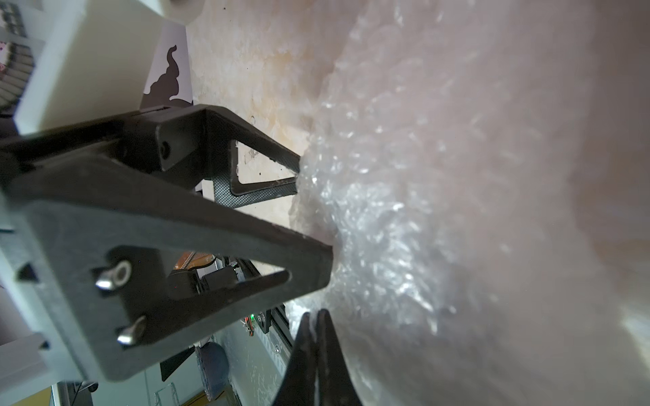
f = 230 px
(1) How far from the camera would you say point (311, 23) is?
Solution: 0.191 m
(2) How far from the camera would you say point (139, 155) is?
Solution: 0.100 m
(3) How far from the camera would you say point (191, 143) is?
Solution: 0.125 m
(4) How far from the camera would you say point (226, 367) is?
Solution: 0.685 m
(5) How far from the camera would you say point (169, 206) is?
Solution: 0.063 m
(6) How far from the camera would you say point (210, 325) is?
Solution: 0.081 m
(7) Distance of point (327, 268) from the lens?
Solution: 0.086 m
